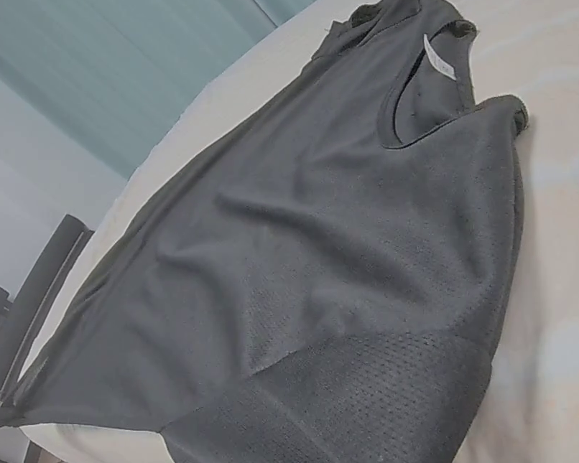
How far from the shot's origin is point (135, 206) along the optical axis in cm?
82.5

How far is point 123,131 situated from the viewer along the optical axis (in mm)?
2448

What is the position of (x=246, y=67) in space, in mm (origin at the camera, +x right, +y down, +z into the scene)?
(-134, -471, 1076)

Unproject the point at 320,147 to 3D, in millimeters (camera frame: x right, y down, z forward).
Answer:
(21, -61, 273)

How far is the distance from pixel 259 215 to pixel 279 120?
0.148 meters

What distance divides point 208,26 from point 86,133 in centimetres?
124.9

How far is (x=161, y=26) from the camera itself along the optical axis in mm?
1847

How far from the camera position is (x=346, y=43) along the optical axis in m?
0.436

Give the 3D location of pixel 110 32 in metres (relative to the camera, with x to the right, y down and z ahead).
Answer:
(-0.989, -1.081, 1.923)

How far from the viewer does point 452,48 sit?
25.8 centimetres

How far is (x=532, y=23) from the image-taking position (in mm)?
223

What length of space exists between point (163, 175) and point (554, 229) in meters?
0.774

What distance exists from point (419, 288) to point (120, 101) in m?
2.537

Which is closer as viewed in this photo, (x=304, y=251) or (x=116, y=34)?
(x=304, y=251)

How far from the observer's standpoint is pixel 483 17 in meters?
0.281

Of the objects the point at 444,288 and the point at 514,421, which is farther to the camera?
the point at 444,288

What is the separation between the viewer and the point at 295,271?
0.206 m

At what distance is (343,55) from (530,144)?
0.332 m

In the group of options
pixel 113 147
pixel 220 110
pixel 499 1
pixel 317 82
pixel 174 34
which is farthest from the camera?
pixel 113 147

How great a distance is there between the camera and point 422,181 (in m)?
0.168

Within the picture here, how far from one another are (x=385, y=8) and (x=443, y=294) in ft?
1.417

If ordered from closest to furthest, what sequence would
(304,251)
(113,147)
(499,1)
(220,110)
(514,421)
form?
1. (514,421)
2. (304,251)
3. (499,1)
4. (220,110)
5. (113,147)

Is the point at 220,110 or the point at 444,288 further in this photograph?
the point at 220,110
